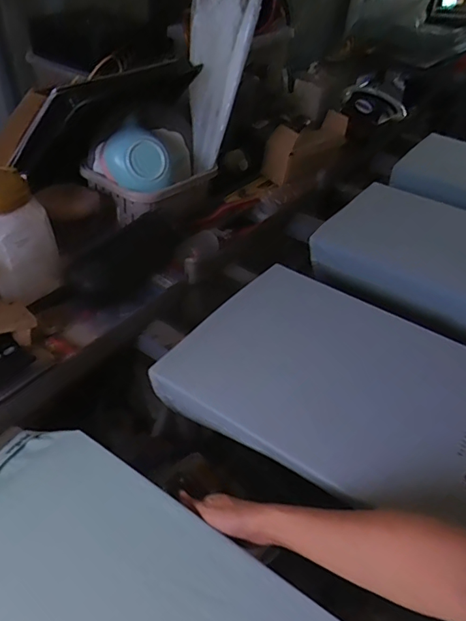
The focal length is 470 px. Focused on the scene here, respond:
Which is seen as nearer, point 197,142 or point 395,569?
point 395,569

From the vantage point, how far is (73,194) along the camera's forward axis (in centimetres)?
92.2

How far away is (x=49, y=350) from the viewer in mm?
754

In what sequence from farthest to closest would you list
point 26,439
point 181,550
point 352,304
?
point 352,304 > point 26,439 > point 181,550

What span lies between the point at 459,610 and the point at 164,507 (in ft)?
1.118

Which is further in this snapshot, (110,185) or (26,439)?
(110,185)

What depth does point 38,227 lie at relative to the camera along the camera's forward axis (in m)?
0.790

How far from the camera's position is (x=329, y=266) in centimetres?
121.5

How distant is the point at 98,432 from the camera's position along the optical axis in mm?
1570

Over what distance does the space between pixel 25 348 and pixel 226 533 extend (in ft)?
1.408

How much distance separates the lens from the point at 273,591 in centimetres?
51.7

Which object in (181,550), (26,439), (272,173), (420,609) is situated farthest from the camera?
(272,173)

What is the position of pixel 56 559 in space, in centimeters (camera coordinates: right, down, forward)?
(-20.5, 29.0, 53.1)

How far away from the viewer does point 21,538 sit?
0.552 metres

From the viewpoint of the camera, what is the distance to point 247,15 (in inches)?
38.43

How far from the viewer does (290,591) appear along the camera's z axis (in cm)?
51.9

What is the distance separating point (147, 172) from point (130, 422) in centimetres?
79.9

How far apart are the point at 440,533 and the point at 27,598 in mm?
441

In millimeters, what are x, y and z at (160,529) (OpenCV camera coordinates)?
(-89, 268, 559)

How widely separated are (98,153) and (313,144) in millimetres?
697

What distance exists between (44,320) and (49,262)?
10.3cm

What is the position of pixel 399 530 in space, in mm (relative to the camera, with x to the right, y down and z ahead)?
(166, 219, 453)

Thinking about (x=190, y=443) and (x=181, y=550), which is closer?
(x=181, y=550)
